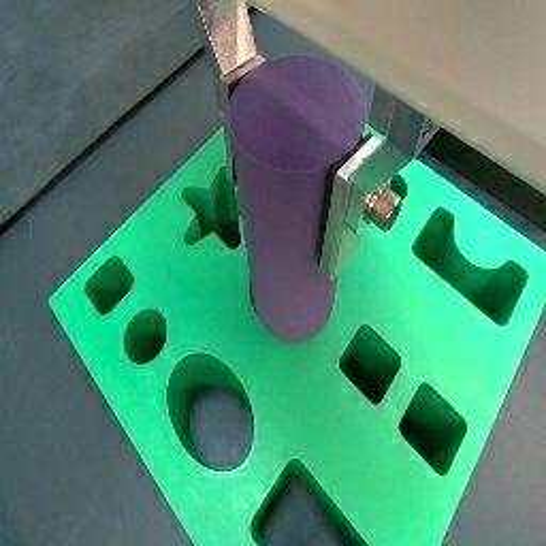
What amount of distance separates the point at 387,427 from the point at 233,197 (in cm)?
16.7

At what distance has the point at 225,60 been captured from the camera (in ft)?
0.417

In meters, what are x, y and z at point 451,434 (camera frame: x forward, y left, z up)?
(0.185, -0.103, -0.067)

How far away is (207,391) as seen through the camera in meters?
0.228

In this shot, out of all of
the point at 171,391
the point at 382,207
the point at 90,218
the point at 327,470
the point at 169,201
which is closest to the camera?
the point at 382,207

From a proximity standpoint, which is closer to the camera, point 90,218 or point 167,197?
point 167,197

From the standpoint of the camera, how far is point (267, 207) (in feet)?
0.393

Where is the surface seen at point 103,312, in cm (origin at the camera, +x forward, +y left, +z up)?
(22.6, 11.1, -1.9)

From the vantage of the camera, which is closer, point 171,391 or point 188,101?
point 171,391

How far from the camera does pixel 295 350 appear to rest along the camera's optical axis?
0.623 feet

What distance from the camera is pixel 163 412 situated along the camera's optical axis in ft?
0.589

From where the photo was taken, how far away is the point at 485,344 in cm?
18.6

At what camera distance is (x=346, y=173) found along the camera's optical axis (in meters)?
0.104

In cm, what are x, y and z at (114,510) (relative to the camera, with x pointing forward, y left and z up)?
(20.5, 9.4, -10.9)

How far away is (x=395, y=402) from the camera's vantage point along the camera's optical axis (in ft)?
0.577

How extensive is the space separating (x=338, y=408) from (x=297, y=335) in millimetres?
36

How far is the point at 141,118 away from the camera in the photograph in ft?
1.133

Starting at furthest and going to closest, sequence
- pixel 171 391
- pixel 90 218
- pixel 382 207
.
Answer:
pixel 90 218 → pixel 171 391 → pixel 382 207

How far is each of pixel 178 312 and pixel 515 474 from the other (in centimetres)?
21.8

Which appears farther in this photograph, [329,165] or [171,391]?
[171,391]

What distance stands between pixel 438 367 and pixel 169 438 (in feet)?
0.484

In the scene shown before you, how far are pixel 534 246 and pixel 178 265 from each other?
227mm

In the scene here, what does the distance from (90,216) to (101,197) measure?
1.7 centimetres
